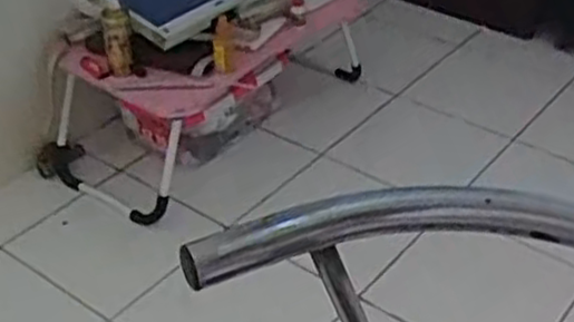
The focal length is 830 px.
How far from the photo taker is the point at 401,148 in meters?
2.043

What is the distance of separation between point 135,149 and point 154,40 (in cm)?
37.2

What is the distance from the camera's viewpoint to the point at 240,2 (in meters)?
1.755

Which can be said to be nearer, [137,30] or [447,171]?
[137,30]

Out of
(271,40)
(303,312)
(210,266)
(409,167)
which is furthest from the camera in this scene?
(409,167)

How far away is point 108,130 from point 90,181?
0.124 meters

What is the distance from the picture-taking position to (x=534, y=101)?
7.205 ft

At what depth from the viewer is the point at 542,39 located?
7.909 ft

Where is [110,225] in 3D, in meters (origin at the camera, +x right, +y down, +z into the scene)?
(-0.362, 0.133, 1.712)

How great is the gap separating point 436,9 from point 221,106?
94.3 centimetres

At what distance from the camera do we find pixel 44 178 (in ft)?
5.973

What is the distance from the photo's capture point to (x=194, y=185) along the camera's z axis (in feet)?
6.074

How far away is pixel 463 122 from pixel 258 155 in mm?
544

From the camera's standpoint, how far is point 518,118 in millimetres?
2159

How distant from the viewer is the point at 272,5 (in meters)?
1.827

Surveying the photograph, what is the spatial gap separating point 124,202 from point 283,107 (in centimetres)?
46.4

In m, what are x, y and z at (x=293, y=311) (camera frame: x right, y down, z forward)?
(0.012, 0.261, 1.445)

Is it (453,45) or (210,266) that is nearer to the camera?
(210,266)

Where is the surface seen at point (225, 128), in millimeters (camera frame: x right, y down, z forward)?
(-138, -73, 1875)

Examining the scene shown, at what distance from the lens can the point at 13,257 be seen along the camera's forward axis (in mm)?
1632

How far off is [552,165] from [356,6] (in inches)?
28.74

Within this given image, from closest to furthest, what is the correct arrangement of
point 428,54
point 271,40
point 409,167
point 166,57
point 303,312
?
point 303,312
point 166,57
point 271,40
point 409,167
point 428,54

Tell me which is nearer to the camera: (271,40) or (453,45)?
(271,40)
